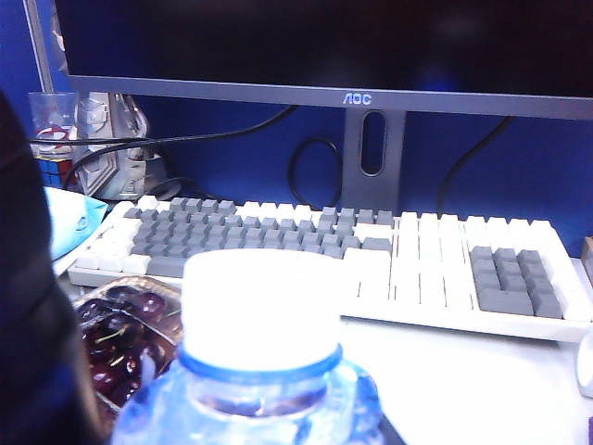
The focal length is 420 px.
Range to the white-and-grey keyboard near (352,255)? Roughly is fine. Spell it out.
three hundred eighty millimetres
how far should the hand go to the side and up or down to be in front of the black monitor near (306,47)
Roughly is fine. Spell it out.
right: six millimetres and up: twenty-one millimetres
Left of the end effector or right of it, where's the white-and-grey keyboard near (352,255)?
right
